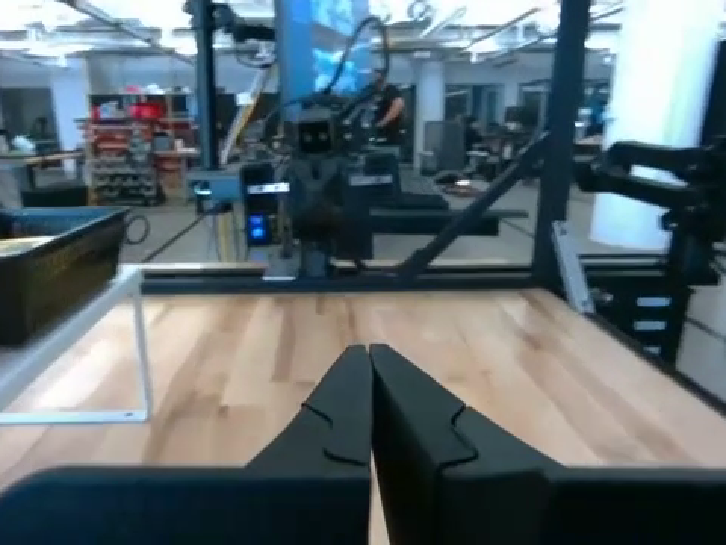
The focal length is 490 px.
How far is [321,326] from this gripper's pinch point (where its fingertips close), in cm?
52.7

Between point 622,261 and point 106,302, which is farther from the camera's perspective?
point 622,261

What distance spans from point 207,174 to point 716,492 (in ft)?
3.992

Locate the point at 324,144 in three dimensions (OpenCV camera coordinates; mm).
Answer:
(-46, -150, 578)

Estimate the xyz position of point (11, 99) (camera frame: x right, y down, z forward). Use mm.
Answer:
(-3065, -1512, 4020)

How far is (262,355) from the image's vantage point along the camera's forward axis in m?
0.550

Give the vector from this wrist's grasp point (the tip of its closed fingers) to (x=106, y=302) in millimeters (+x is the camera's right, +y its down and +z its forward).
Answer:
(-181, 0, 220)

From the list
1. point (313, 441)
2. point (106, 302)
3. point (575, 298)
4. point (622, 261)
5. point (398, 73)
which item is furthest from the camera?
point (398, 73)

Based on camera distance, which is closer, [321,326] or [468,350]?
[468,350]

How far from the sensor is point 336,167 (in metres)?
0.571

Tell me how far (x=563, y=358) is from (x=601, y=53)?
434.9cm

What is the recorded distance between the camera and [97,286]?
327 mm

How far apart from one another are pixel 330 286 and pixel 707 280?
23.16 inches

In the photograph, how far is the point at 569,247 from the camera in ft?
2.432

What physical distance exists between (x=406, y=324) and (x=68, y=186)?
459.1 centimetres

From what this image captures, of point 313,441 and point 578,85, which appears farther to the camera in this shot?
point 578,85

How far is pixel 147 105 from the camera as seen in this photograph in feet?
14.171

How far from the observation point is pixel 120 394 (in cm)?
45.9

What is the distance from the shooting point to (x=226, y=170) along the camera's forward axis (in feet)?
3.939

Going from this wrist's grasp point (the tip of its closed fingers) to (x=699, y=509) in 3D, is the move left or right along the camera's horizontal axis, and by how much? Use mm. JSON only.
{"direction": "right", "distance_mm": 23}

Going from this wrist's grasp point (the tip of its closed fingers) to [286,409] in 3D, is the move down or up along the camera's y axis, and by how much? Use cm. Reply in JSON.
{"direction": "down", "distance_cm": 10.5}

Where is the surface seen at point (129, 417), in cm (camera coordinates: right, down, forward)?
(-20.8, 12.9, 41.9)

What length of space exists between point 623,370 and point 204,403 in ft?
1.404

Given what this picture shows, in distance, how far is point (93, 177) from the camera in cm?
435.1

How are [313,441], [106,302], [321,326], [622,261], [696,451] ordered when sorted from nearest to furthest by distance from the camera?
[313,441] → [106,302] → [696,451] → [321,326] → [622,261]

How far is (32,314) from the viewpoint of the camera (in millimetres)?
248

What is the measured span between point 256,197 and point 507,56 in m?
4.008
